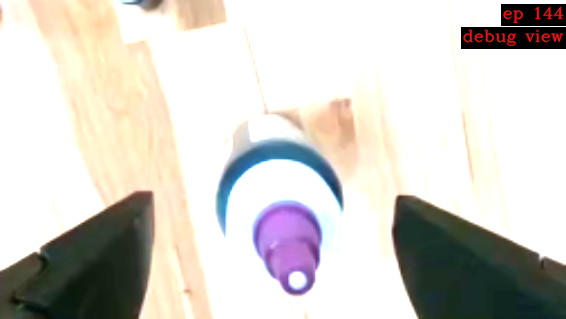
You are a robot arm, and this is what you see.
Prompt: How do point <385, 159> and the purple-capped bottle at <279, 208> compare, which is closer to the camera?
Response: The purple-capped bottle at <279, 208>.

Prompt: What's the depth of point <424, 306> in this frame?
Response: Roughly 9.5 cm.

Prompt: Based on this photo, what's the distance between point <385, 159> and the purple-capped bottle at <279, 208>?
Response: Roughly 11.1 cm.

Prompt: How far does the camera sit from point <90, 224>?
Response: Roughly 8.6 cm.

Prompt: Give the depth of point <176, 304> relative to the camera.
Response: Roughly 21.0 cm.

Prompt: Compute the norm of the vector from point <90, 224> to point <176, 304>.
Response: Roughly 13.6 cm.

